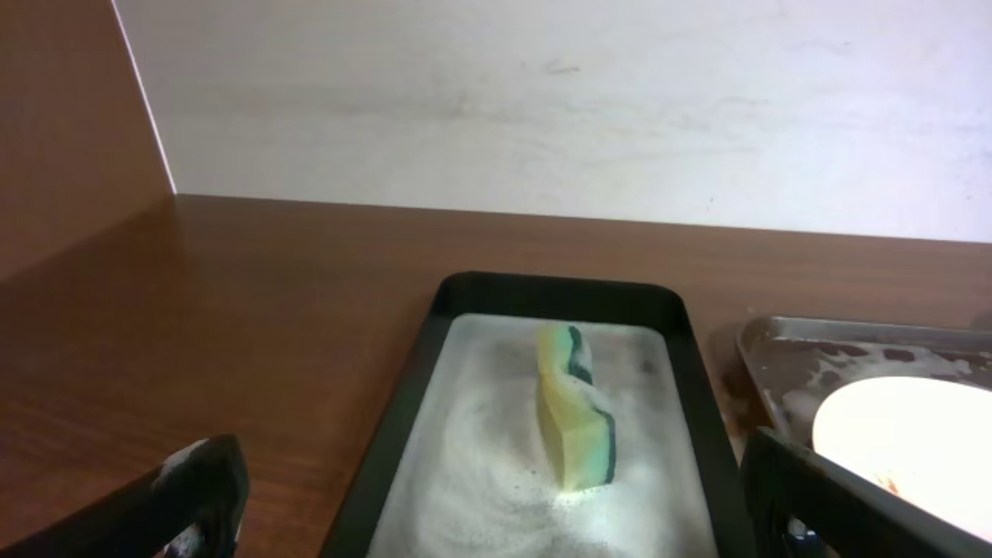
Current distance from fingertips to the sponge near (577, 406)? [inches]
7.0 inches

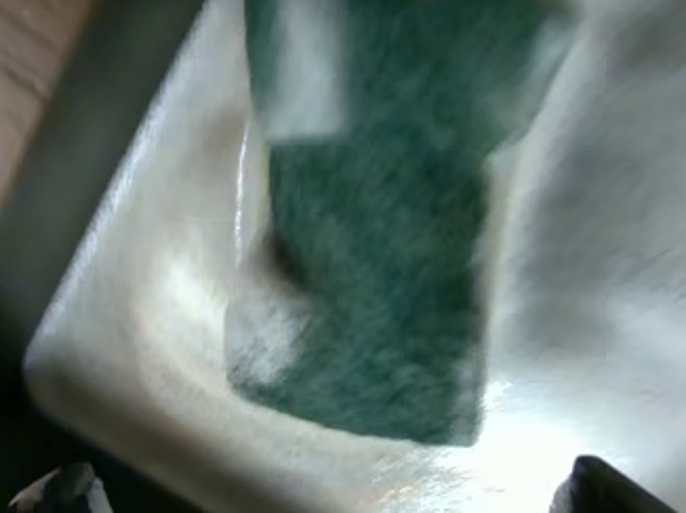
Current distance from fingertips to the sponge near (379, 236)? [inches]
1.8 inches

